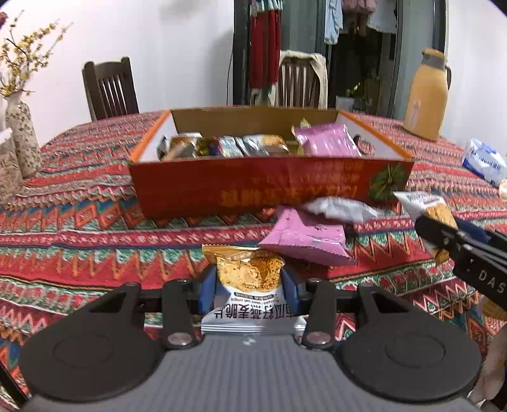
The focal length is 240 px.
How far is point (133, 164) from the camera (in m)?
0.200
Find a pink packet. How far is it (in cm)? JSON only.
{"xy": [328, 141], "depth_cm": 27.1}
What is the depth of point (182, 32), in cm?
141.3
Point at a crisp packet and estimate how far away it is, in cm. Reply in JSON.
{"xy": [250, 279], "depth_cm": 13.5}
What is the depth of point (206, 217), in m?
0.250
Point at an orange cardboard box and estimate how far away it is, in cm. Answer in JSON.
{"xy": [253, 187], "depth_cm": 23.1}
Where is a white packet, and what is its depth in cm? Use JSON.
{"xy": [342, 209], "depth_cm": 21.0}
